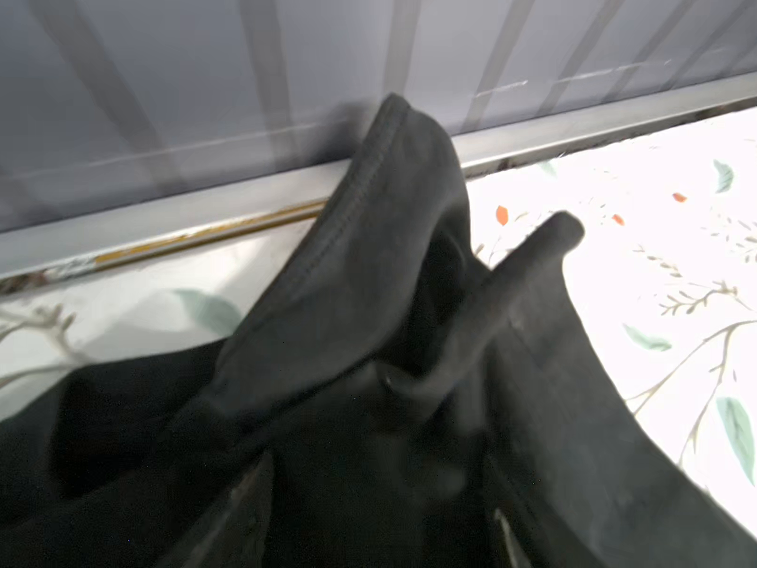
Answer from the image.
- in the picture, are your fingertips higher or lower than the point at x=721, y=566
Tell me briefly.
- The fingertips are higher in the picture.
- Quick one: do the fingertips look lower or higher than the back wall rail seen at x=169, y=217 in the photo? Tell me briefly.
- In the photo, the fingertips appear lower than the back wall rail seen at x=169, y=217.
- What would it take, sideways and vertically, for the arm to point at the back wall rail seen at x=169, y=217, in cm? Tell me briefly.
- Slide 9.5cm left and 4.7cm up.
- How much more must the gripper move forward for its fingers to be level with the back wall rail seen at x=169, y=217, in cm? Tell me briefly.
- The back wall rail seen at x=169, y=217 is 8.6cm ahead.
